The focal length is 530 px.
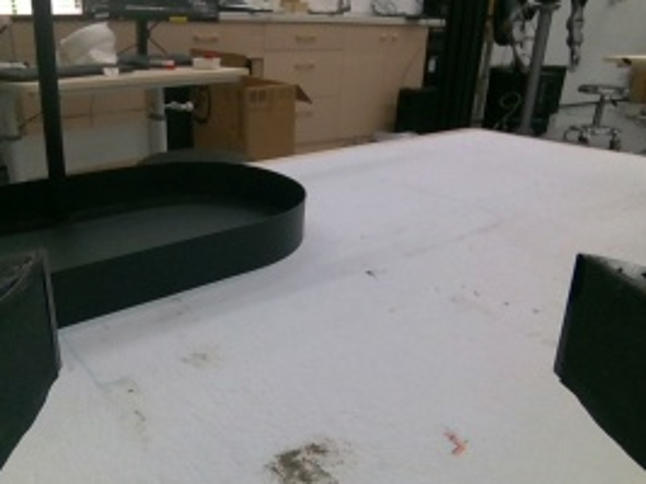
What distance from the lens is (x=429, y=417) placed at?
0.204 meters

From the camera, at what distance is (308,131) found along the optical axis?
10.606 ft

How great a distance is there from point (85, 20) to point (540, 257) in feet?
5.826

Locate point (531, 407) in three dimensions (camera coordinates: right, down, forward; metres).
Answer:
(0.080, 0.064, 0.215)

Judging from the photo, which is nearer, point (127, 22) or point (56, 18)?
point (56, 18)

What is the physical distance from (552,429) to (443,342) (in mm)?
61

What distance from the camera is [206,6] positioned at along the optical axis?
1943mm

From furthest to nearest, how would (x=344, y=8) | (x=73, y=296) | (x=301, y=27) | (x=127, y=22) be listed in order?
1. (x=344, y=8)
2. (x=301, y=27)
3. (x=127, y=22)
4. (x=73, y=296)

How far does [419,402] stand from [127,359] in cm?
12.4

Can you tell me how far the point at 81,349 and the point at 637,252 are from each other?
353 millimetres

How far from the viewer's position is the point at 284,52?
2922 millimetres

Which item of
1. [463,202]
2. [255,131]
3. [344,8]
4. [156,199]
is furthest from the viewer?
[344,8]

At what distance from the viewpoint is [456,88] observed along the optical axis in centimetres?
157.0

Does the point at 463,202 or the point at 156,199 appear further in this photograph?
the point at 463,202

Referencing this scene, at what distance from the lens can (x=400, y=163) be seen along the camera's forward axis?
582mm

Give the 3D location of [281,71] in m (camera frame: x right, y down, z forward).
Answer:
(-0.238, -0.959, 2.950)

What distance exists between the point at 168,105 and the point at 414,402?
7.037 feet

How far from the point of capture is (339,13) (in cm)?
333.8

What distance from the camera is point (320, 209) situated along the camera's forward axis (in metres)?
0.426

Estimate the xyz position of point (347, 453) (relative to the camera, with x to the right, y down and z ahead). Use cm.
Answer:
(0.8, 7.3, 18.3)

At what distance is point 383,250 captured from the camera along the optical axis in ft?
1.156

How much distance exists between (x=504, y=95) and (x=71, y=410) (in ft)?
12.690

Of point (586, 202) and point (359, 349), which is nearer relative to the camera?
point (359, 349)
